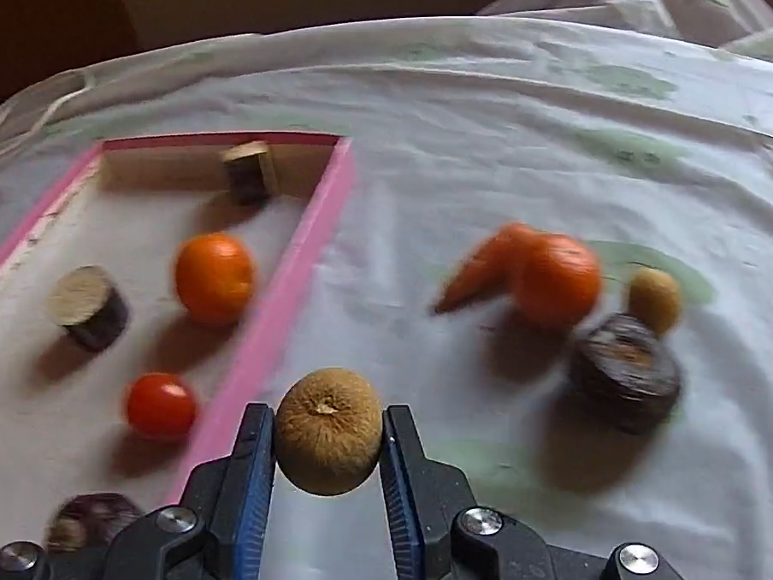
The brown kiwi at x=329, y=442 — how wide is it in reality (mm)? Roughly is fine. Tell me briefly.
Around 23mm across.
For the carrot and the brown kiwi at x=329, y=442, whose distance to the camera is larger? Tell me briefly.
It would be the carrot.
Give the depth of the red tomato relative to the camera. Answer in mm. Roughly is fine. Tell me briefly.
Roughly 186mm from the viewpoint.
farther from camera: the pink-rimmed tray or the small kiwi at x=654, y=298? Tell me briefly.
The pink-rimmed tray.
